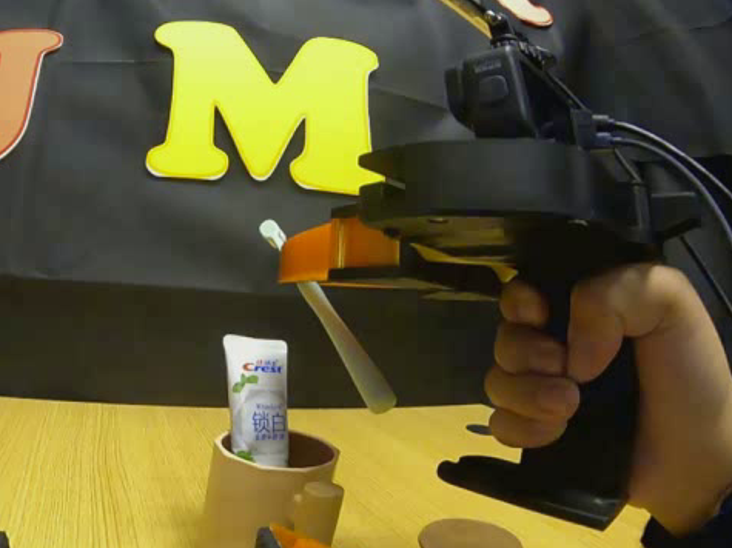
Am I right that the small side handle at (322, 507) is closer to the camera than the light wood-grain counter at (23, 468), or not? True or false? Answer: True.
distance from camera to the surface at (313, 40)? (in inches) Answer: 28.0 inches.
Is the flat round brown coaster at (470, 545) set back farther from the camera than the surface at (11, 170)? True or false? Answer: False.
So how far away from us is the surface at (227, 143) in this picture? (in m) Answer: 0.627 meters.
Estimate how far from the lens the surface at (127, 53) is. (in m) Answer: 0.589 meters.
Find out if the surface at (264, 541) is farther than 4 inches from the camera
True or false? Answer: True.
